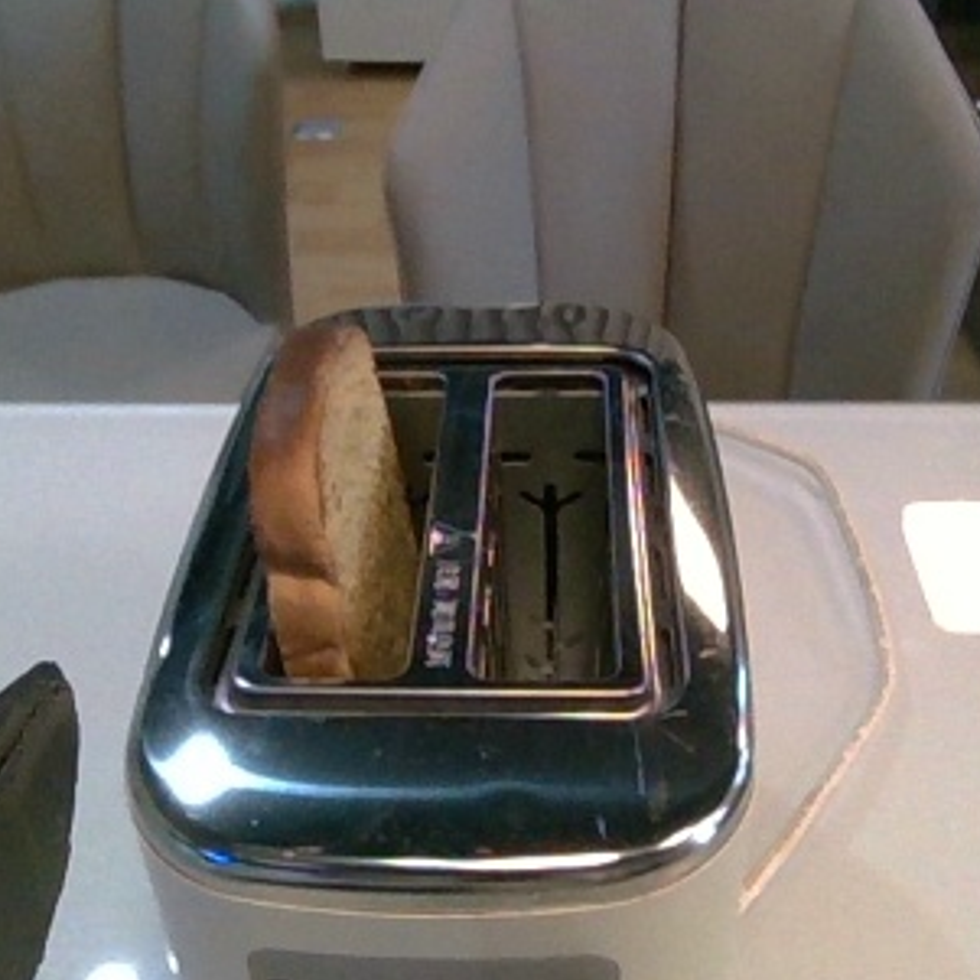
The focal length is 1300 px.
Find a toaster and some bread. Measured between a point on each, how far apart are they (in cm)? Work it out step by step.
Toaster: at (447, 887), depth ≈ 27.1 cm
Bread: at (330, 525), depth ≈ 32.8 cm
Gap across the image ≈ 7.8 cm
Depth gap = 32.8 - 27.1 = 5.7 cm
Total distance = √(gap across the image² + depth gap²) = √(7.8² + 5.7²) = 9.7 cm
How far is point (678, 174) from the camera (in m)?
1.145
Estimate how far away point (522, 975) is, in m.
0.282
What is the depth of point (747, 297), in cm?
116.5
